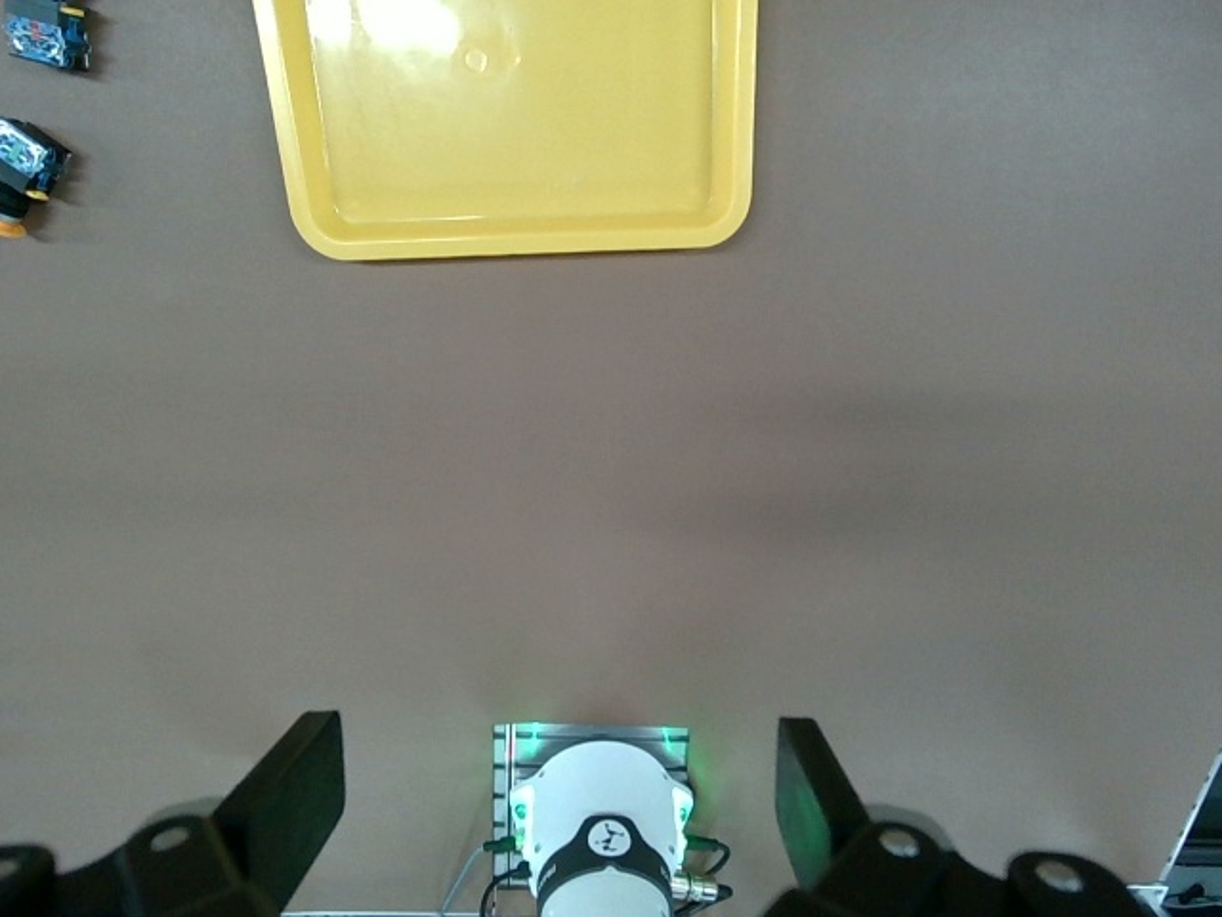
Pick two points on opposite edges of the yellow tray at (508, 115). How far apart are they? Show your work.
Physical size ≈ 33.5 cm
Edge pixels: (275, 130), (753, 130)
Apparent size = 753 - 275 = 478 px
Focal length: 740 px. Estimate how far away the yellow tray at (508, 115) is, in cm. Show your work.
Depth = focal length * physical size / apparent size = 740 * 33.5 / 478 = 51.9 cm
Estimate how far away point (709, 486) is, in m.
0.653
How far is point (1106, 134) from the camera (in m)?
0.559
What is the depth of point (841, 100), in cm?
54.2
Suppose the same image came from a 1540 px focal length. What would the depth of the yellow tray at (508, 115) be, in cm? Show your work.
Depth = focal length * physical size / apparent size = 1540 * 33.5 / 478 = 107.9 cm
